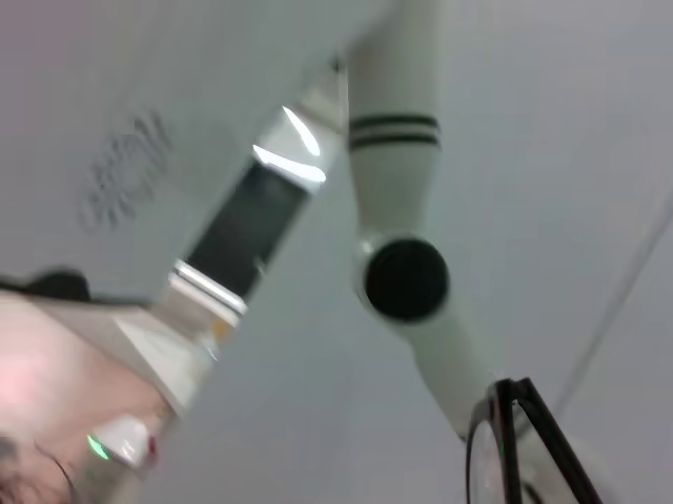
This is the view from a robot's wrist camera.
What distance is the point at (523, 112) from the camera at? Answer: 61.1 centimeters
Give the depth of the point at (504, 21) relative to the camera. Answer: 61.2 centimeters
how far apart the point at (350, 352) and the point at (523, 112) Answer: 28.1 centimeters
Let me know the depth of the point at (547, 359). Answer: 59.6 centimeters
